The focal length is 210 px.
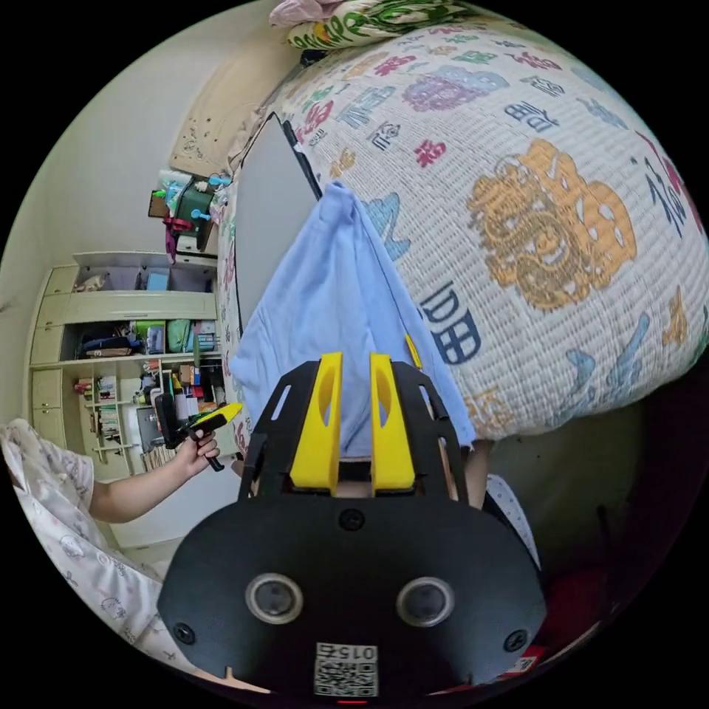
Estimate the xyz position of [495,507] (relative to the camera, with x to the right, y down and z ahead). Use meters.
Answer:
(0.355, 0.371, 0.380)

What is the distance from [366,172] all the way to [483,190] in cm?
18.9

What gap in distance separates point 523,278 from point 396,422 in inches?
6.79

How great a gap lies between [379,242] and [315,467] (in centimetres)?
25.1

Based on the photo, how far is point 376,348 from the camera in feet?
0.77

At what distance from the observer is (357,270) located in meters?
0.25

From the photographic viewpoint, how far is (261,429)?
0.247 ft

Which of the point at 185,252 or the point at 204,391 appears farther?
the point at 204,391

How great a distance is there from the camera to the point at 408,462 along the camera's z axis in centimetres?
6.4

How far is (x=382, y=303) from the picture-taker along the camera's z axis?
233 millimetres

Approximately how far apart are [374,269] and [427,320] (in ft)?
0.30

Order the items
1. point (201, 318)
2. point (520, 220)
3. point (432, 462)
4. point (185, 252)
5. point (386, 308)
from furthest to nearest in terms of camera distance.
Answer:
1. point (201, 318)
2. point (185, 252)
3. point (386, 308)
4. point (520, 220)
5. point (432, 462)

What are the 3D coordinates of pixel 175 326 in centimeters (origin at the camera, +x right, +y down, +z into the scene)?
(-214.4, -40.7, 192.1)

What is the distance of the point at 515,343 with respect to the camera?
0.15 metres

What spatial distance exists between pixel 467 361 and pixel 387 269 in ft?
0.44

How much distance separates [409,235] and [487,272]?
10.2cm

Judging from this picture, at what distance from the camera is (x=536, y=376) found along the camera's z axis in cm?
14.1

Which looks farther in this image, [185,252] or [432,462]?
[185,252]

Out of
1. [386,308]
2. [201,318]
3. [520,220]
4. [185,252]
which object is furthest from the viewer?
[201,318]

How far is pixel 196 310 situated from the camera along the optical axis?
2145 mm

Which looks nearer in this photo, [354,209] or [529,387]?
[529,387]

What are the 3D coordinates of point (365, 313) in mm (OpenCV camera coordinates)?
(12, -55, 242)

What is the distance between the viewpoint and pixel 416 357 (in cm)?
20.5
